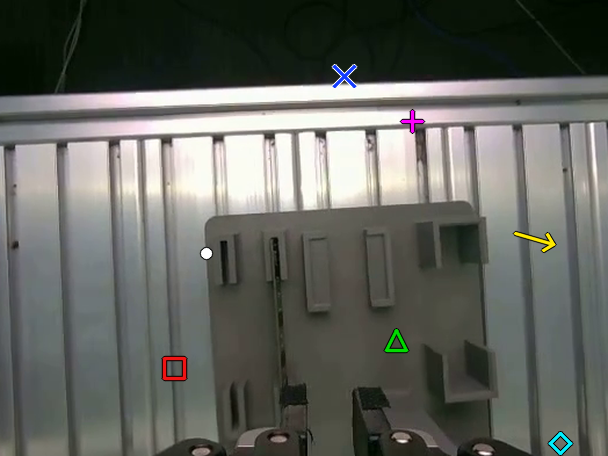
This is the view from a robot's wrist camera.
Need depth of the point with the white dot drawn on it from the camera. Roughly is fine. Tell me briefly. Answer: I'd estimate 34 cm.
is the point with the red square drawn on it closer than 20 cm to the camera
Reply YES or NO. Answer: NO.
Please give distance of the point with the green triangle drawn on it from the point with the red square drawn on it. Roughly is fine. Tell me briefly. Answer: About 17 cm.
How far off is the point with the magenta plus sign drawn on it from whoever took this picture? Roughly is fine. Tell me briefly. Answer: The depth is 36 cm.
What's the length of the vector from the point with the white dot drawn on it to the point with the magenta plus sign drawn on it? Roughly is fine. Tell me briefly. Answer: ~19 cm
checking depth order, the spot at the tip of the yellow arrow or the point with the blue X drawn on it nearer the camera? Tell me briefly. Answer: Going with the spot at the tip of the yellow arrow.
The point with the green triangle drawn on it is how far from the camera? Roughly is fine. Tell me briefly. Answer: It's 35 cm away.
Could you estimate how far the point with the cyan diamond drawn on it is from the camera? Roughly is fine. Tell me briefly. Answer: Approximately 36 cm.
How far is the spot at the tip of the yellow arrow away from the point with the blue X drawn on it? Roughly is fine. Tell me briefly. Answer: Somewhere around 92 cm.
